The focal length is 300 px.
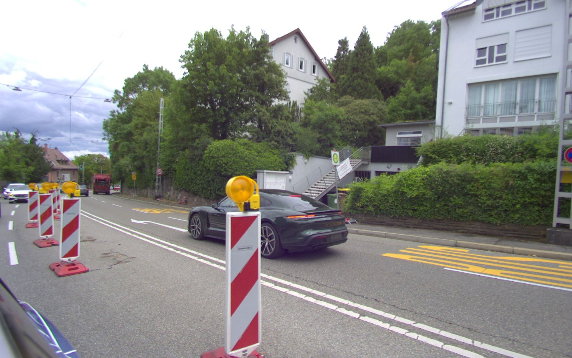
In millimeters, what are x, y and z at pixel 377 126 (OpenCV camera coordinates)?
(8377, -4392, 26030)

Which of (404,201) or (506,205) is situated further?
(404,201)

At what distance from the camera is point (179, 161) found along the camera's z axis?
77.2 feet

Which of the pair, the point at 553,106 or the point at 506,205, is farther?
the point at 553,106

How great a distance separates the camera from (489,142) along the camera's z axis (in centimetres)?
1364

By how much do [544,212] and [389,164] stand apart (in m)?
13.0

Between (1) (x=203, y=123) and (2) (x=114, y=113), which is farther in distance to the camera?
(2) (x=114, y=113)

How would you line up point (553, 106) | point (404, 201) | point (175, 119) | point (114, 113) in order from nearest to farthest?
point (404, 201)
point (553, 106)
point (175, 119)
point (114, 113)

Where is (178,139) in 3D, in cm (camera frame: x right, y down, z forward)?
(-878, -319, 2532)

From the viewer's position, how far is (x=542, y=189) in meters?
7.99

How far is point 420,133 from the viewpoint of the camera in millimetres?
23390

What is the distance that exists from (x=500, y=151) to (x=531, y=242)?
708cm

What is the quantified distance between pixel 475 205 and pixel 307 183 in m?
12.4

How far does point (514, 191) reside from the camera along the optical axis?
27.7ft

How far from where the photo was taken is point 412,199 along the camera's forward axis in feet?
34.1

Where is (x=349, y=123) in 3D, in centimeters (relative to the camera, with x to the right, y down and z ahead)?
(553, -437, 2441)

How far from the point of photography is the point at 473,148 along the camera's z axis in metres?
14.0

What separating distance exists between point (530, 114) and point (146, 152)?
1237 inches

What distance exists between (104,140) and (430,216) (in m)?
62.4

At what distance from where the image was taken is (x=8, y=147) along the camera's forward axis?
48115 millimetres

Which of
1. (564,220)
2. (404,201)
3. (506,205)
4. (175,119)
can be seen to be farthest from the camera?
(175,119)

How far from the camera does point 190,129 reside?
75.3 ft

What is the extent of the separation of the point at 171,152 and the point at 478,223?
22697mm
